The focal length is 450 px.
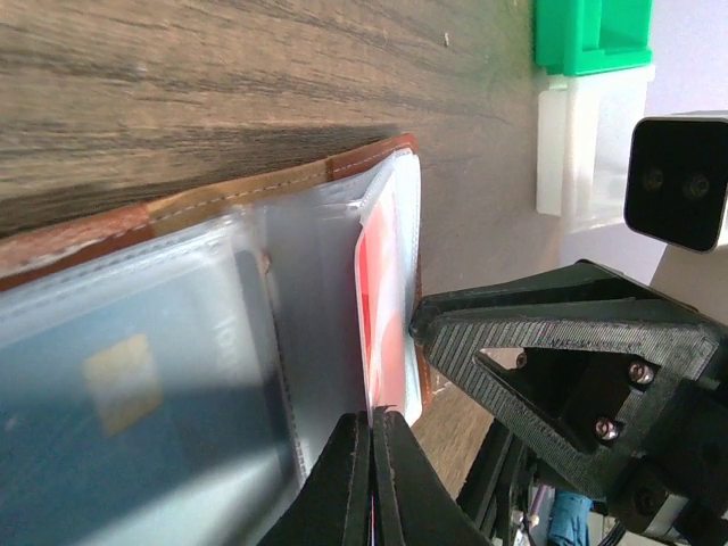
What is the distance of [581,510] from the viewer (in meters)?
0.710

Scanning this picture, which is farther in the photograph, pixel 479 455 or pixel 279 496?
pixel 479 455

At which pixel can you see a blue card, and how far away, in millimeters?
[147, 374], 69 millimeters

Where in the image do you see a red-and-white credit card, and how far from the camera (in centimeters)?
[385,284], 10.9 centimeters

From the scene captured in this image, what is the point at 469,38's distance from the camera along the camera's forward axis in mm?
204

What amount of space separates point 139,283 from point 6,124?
0.083ft

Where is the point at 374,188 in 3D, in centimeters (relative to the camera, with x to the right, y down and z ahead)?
(0.1, -2.0, 10.2)

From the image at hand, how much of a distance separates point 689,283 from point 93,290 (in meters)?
0.183

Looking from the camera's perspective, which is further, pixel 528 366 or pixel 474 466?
pixel 474 466

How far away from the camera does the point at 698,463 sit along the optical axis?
0.130 metres

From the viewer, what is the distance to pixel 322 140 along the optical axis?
4.30 inches

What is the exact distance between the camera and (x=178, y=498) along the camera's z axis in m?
0.076

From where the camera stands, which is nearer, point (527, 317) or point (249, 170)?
point (249, 170)

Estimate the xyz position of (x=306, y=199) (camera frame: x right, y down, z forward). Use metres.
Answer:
(-0.013, -0.016, 0.093)

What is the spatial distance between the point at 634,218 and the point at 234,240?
0.500 ft

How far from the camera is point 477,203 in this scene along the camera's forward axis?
233 millimetres

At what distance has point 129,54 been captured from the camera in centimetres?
6.5

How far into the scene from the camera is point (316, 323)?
94 millimetres

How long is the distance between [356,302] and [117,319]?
0.043m
